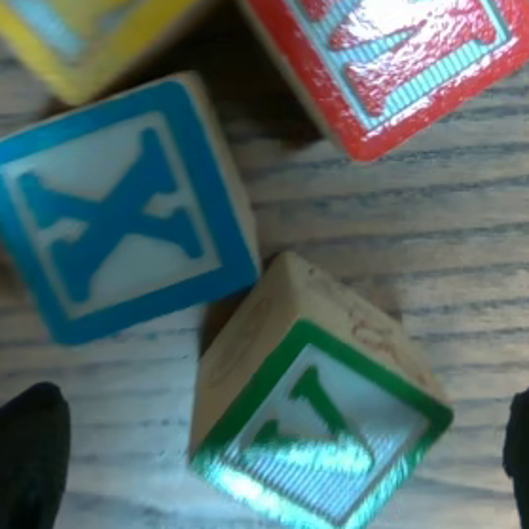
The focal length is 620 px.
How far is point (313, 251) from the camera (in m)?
0.116
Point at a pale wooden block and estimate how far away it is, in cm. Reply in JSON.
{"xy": [321, 414], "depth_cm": 8.9}
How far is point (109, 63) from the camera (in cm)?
7.6
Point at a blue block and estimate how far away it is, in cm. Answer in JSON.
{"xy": [110, 182], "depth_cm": 7.9}
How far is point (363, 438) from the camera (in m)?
0.091
